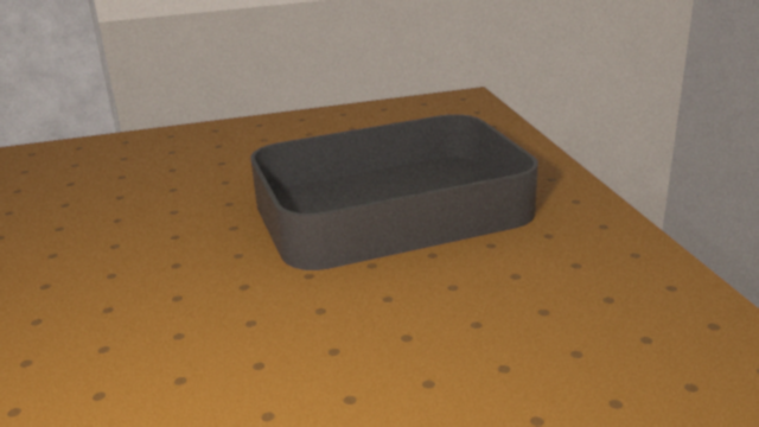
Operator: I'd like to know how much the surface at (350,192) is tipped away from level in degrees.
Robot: approximately 0 deg
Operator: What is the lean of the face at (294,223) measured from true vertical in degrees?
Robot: approximately 0 deg
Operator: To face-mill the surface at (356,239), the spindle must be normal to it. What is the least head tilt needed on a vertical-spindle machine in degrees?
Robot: approximately 90 deg
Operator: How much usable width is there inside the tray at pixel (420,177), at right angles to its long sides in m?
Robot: approximately 0.16 m
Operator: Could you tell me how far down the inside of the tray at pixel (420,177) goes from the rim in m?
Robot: approximately 0.05 m
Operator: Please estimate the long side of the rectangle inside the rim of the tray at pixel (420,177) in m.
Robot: approximately 0.23 m
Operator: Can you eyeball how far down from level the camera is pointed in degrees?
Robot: approximately 27 deg
